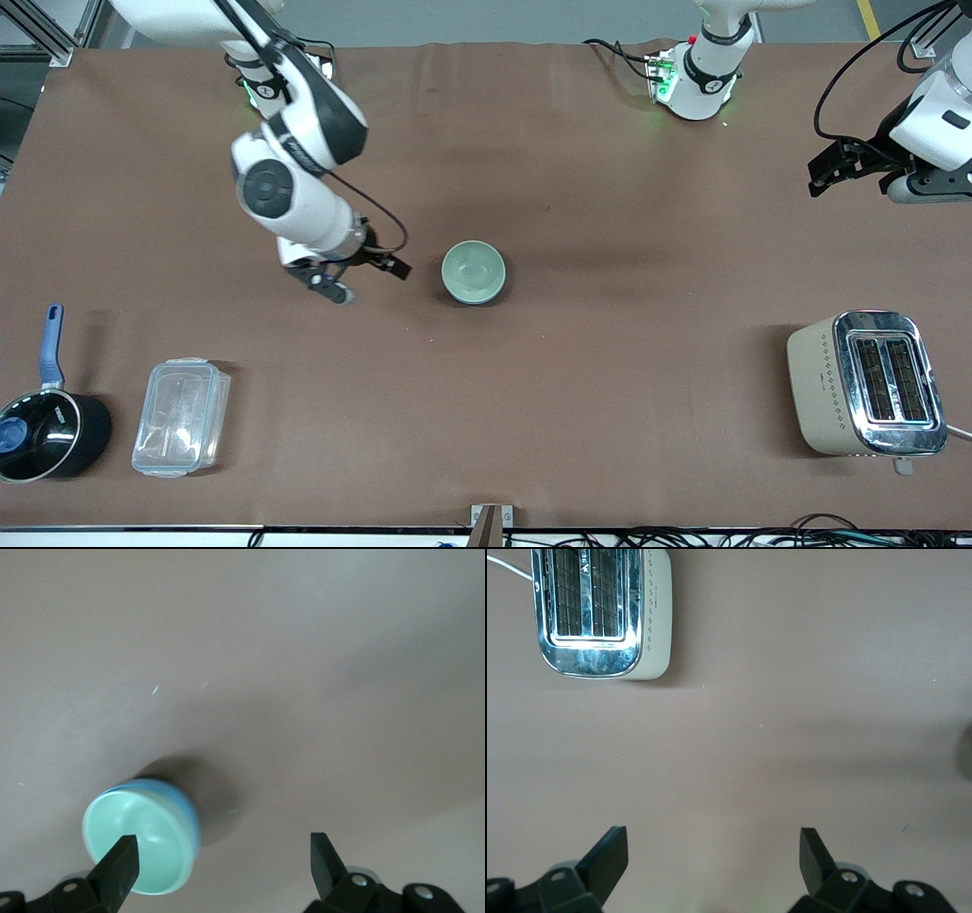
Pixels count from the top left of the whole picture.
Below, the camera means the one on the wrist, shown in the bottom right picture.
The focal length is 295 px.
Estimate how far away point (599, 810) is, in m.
0.639
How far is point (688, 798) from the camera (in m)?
0.623
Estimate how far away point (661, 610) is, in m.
0.486
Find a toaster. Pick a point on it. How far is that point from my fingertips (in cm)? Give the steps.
Where the fingertips would meet: pixel (713, 845), depth ≈ 16.4 cm
Toaster: pixel (602, 614), depth ≈ 44.2 cm
Forward = object depth - fingertip depth = 44.2 - 16.4 = 27.8 cm
Right of the fingertips ≈ -18.7 cm
Down from the fingertips ≈ -24.4 cm
Straight-line distance = √(forward² + right² + down²) = √(27.8² + (-18.7)² + (-24.4)²) = 41.4 cm
